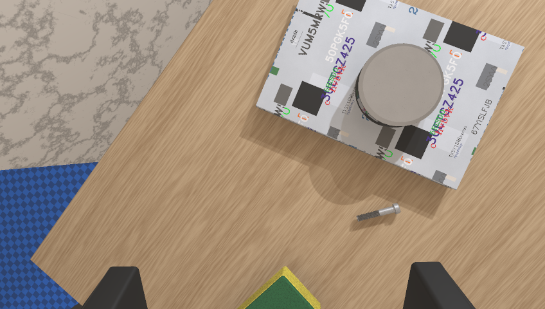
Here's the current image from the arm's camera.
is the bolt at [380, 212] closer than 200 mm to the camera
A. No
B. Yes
A.
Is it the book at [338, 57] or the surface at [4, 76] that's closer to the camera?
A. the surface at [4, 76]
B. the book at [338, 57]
B.
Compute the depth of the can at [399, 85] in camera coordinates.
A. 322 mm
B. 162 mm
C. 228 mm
A.
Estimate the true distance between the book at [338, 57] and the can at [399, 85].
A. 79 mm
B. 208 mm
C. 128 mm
A.
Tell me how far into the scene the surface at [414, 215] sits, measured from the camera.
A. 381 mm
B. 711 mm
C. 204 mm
A.
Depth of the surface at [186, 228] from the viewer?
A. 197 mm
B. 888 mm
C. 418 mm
C.
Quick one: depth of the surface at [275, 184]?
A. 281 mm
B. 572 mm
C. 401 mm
C.
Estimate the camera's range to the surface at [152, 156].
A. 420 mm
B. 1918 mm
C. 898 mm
A.
